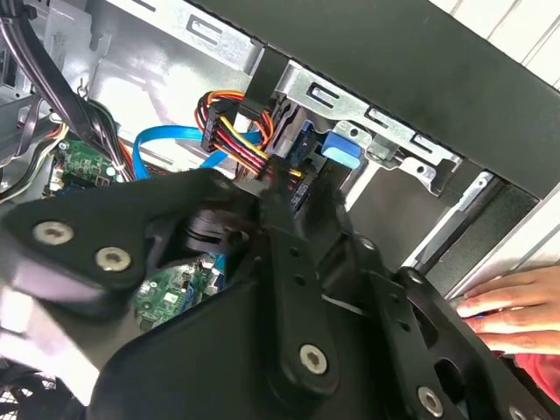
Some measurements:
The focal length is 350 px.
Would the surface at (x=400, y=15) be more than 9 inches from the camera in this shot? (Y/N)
N.
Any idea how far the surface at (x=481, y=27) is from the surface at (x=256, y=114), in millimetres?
Approximately 248 millimetres.
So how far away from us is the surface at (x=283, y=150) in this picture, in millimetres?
Approximately 161 millimetres.
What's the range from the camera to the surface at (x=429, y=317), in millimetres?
Approximately 105 millimetres.
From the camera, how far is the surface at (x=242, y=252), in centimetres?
Approximately 11.0 centimetres.
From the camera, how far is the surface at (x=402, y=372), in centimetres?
Approximately 6.8 centimetres.
